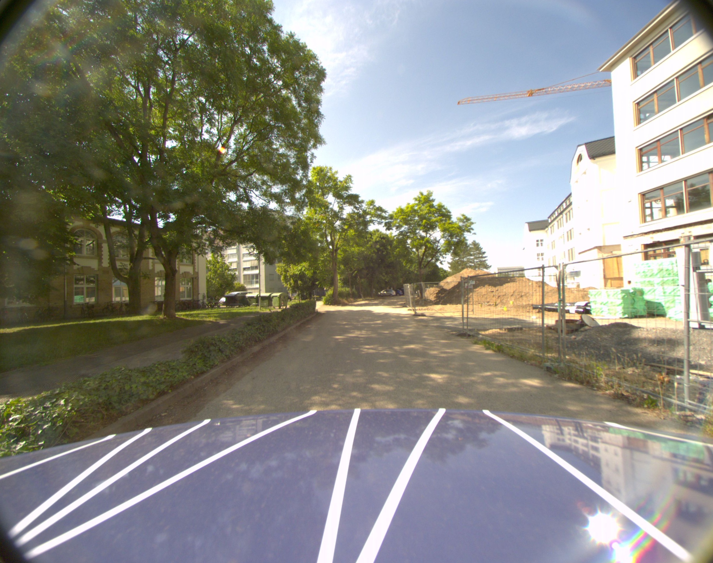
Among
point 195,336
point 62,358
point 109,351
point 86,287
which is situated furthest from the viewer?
point 86,287

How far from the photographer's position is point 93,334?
9407 mm

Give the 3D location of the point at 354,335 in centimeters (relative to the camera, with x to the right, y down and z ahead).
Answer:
(-14, 195, 953)

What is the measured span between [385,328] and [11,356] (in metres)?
11.1

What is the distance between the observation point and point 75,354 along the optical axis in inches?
258

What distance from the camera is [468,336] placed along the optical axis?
26.0 ft

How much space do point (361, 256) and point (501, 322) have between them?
64.9ft

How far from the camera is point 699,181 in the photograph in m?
17.8

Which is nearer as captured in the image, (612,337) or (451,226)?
(612,337)

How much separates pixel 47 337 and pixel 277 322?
8.42 meters

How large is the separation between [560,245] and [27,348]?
7816 cm

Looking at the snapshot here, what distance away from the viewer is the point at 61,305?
17.5 meters

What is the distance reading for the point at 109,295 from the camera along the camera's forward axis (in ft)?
65.1

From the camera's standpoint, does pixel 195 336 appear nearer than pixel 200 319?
Yes

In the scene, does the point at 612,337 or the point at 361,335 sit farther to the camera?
the point at 361,335

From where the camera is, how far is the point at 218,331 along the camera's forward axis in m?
9.74

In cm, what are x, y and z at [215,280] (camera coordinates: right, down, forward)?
(-2251, -54, 3969)

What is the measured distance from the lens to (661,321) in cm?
1083

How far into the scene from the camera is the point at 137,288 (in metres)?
16.8

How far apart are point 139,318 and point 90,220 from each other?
44.9 feet

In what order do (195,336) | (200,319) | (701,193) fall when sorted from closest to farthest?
(195,336)
(200,319)
(701,193)

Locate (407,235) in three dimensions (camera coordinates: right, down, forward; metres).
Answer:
(5.56, -5.43, 28.01)

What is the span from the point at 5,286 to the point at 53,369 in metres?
5.84
